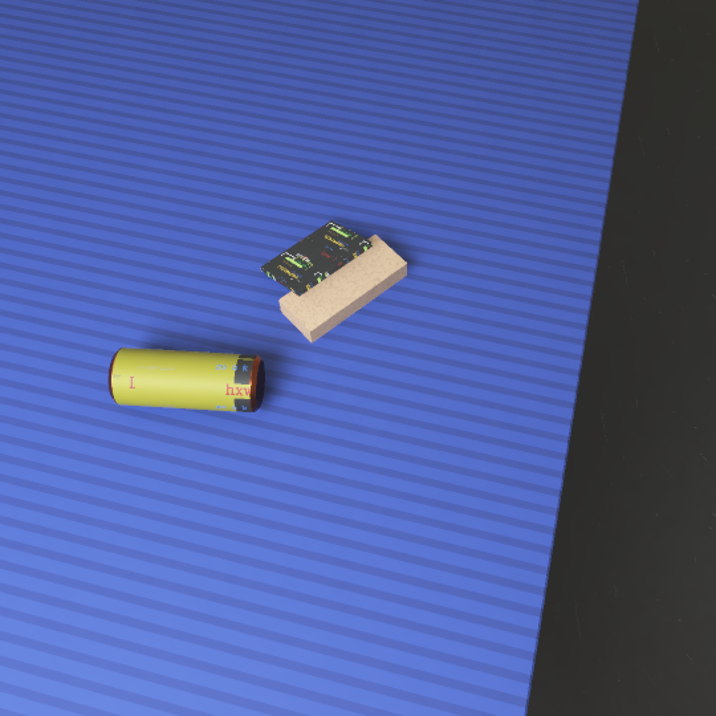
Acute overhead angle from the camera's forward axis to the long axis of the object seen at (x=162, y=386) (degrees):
83
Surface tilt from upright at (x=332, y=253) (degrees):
68
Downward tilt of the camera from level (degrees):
59
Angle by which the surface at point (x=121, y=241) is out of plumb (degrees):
90
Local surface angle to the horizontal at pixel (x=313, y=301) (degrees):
0
